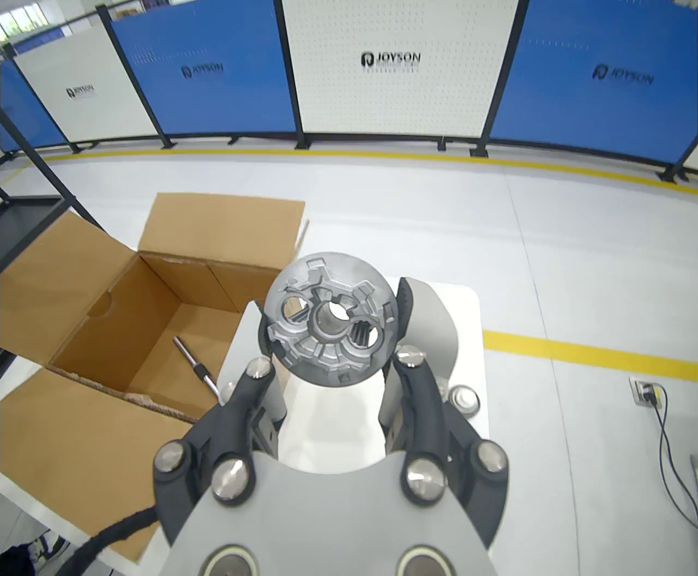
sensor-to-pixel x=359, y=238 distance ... 157 centimetres.
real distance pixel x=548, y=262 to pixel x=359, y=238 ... 104 centimetres.
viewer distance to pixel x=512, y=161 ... 195 centimetres.
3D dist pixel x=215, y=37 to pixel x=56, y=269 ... 243 centimetres.
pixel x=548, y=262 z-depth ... 135 centimetres.
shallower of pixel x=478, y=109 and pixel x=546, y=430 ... Pixel x=546, y=430.
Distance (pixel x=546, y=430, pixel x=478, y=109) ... 209 centimetres.
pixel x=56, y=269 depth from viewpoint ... 38 centimetres.
